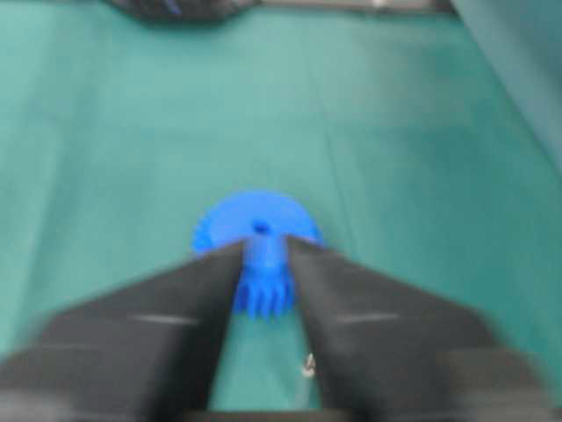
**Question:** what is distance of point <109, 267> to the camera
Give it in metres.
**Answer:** 0.393

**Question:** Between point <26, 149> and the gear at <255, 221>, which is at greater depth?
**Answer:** point <26, 149>

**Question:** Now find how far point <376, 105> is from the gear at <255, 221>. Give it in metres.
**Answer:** 0.234

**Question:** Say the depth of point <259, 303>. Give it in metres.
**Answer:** 0.365

